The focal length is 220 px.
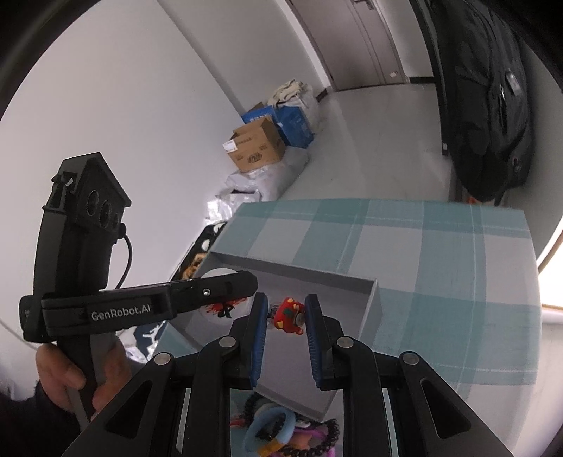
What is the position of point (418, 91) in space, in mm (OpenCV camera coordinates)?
(1157, -1343, 1288)

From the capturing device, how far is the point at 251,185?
110.7 centimetres

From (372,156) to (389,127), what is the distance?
0.351m

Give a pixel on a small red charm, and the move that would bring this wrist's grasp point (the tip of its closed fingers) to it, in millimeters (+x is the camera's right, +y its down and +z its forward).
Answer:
[289, 313], offset (0, 1, -16)

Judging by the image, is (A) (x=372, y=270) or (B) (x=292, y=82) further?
(B) (x=292, y=82)

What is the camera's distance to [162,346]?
0.258 m

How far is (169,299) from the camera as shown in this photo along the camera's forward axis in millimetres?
97

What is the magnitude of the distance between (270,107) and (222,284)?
1234mm

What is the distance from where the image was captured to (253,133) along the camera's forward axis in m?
0.982

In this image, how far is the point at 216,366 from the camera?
63 mm

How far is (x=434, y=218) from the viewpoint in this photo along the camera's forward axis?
0.199 m

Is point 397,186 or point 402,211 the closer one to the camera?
point 402,211

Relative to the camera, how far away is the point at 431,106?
1.079 m

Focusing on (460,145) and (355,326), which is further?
(460,145)

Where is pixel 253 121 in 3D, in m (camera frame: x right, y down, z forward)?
(-0.187, -0.689, 1.065)

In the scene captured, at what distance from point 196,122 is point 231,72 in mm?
491

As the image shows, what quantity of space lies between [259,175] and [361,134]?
69.7 centimetres

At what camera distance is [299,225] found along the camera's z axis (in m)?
0.291

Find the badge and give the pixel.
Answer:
[239, 311]
